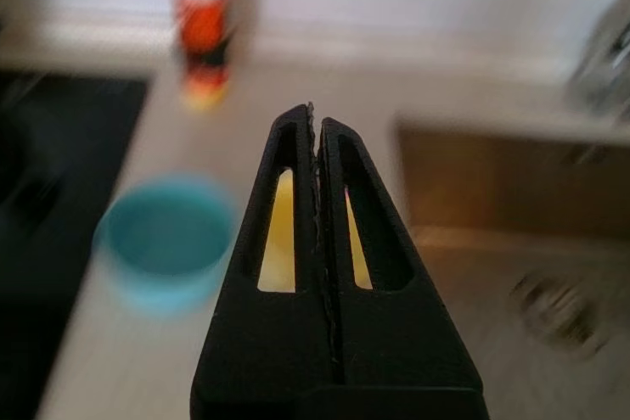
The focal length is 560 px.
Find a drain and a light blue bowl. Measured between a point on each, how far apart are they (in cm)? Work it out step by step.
Drain: at (559, 314), depth ≈ 73.4 cm
Light blue bowl: at (166, 229), depth ≈ 51.4 cm
Gap across the image ≈ 50.6 cm
Depth gap = 73.4 − 51.4 = 22.0 cm
Distance = √(gap across the image² + depth gap²) = √(50.6² + 22.0²) = 55.2 cm
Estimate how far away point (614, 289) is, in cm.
76.1
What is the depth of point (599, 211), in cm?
75.3
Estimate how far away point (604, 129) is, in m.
0.665
